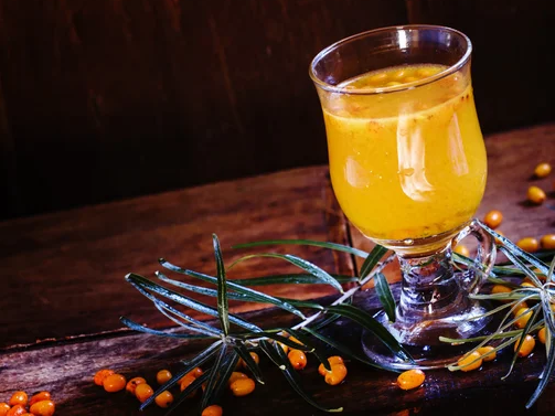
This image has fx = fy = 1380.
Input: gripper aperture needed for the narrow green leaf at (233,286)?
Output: Approximately 7 mm.
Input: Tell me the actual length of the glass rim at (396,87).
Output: Approximately 68 mm.
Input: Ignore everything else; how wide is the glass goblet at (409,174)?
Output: Approximately 67 mm.
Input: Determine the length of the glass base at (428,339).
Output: Approximately 56 mm.
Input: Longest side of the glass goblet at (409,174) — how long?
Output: Approximately 147 mm.
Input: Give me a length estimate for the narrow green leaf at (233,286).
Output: Approximately 69 mm.
